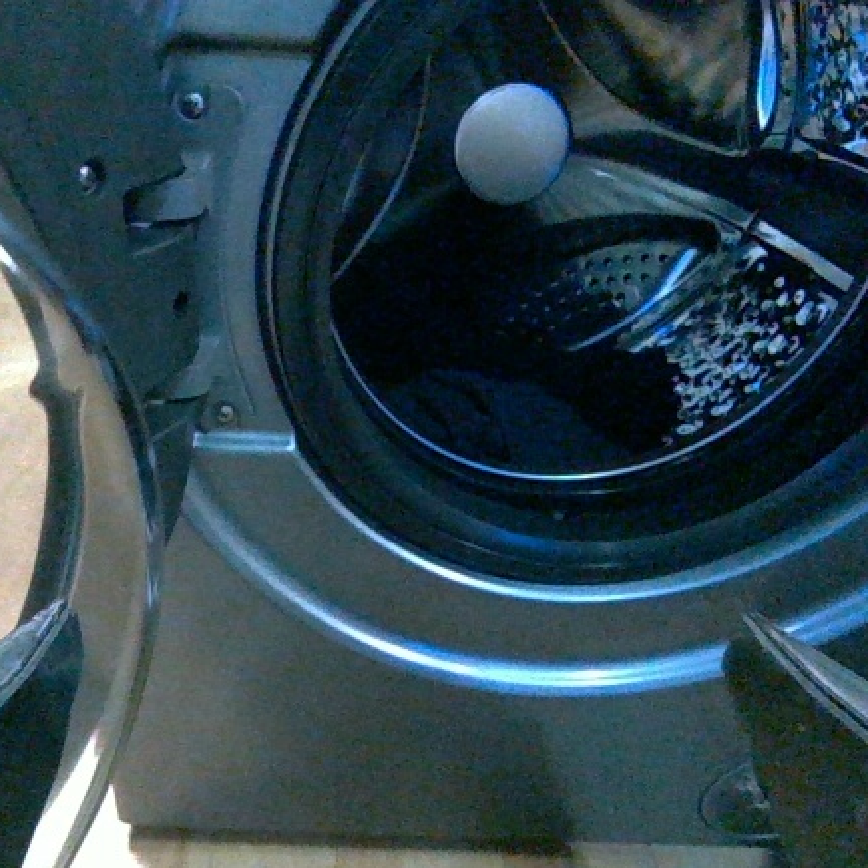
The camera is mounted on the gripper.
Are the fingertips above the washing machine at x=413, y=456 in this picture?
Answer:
No.
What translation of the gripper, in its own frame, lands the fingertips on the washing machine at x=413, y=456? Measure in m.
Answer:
Right by 0.045 meters; down by 0.156 meters; forward by 0.346 meters.
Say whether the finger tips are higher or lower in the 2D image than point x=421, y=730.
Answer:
Higher.
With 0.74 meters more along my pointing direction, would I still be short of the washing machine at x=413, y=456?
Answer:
No.
